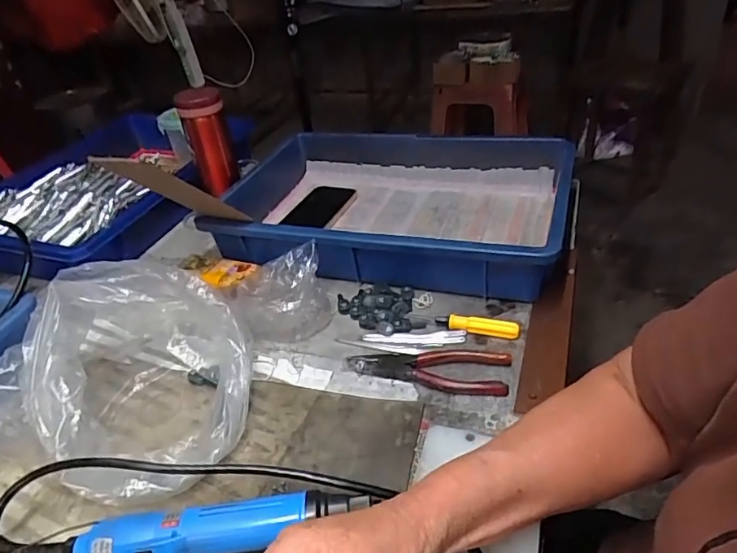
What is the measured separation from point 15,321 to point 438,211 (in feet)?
1.62

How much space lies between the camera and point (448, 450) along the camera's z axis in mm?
410

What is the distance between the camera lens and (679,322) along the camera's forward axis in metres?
0.31

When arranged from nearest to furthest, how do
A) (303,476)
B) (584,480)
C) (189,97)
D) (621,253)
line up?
(584,480)
(303,476)
(189,97)
(621,253)

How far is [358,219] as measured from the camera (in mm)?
703

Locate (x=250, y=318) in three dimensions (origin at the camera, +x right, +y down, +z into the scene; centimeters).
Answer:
(-12.5, 4.4, 54.6)

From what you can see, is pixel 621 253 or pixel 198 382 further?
pixel 621 253

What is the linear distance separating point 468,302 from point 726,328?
29.8cm

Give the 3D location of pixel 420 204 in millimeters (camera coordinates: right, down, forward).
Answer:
(73, -100, 715)

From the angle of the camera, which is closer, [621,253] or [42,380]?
[42,380]

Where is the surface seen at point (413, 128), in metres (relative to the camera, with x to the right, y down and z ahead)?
(0.206, -0.678, 2.352)

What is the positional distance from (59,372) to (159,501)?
0.450ft

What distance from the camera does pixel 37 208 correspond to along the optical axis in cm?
71.9

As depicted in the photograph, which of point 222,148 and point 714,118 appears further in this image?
point 714,118

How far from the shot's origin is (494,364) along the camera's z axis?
1.564 ft

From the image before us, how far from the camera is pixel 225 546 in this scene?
0.36 meters

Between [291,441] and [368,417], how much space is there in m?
0.07

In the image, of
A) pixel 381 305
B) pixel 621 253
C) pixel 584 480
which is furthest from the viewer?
pixel 621 253

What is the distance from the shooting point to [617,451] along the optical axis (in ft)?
1.02

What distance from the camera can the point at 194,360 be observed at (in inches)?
20.13

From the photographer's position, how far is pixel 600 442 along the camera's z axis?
30.9 centimetres

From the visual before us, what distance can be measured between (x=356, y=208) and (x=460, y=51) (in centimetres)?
94.8

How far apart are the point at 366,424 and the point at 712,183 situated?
151.7 centimetres
